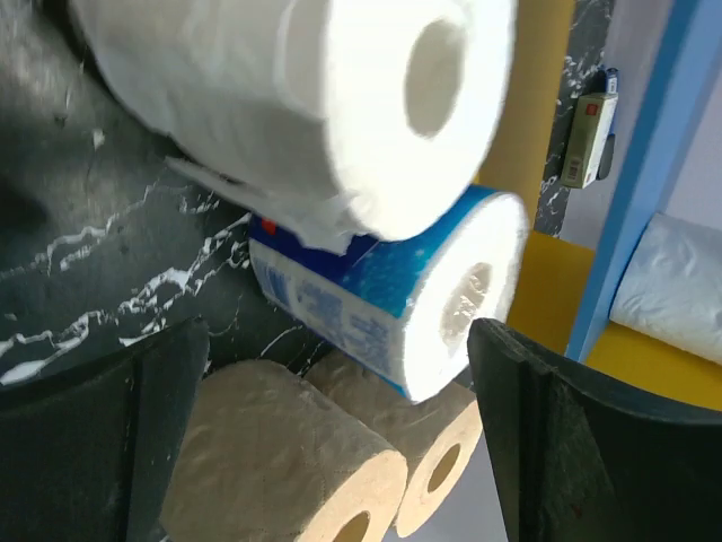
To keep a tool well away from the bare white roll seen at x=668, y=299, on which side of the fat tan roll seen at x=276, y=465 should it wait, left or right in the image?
left
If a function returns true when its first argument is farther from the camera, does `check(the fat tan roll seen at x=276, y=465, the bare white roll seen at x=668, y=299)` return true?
no
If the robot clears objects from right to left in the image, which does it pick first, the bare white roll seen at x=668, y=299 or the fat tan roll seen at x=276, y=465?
the bare white roll
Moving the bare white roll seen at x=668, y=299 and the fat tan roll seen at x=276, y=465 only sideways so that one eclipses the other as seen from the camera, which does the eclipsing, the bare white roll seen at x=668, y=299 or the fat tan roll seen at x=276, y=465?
the fat tan roll
